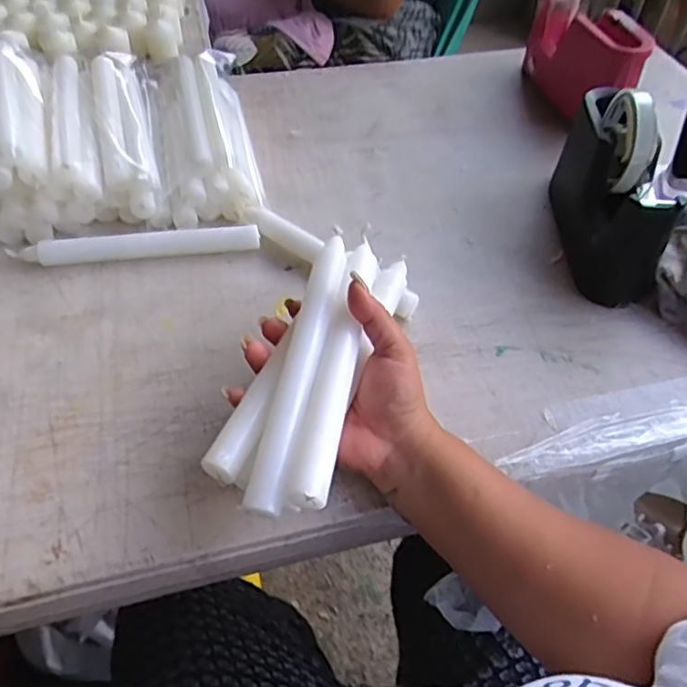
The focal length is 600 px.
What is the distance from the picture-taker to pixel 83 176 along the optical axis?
1.691 feet

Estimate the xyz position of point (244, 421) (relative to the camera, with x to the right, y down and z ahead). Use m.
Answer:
(-0.059, 0.047, 0.359)

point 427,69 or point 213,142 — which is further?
point 427,69

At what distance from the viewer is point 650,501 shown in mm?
720

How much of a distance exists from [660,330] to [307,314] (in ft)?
1.02

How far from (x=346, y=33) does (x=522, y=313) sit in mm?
915

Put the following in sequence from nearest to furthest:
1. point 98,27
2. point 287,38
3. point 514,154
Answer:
point 514,154
point 98,27
point 287,38

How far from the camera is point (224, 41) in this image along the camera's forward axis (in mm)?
1115

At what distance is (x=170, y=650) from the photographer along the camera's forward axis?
488 mm

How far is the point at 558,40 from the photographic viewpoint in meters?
0.71

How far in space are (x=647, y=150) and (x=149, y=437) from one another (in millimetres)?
440

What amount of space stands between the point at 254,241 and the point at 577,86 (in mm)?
404

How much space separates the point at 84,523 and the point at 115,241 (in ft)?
0.83

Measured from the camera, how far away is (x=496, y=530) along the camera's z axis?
35.0cm

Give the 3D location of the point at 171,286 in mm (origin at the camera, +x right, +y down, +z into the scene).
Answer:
(-146, -49, 515)

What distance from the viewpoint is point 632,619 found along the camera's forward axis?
12.61 inches

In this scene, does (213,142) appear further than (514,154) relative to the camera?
No

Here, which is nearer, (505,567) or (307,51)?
(505,567)

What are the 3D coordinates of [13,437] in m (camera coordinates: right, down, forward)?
(-0.227, 0.065, 0.419)

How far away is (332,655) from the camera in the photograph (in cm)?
102.2

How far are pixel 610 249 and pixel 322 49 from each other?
0.89 metres

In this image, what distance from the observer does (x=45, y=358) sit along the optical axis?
46.3cm

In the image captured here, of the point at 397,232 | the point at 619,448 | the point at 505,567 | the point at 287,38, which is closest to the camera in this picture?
the point at 505,567
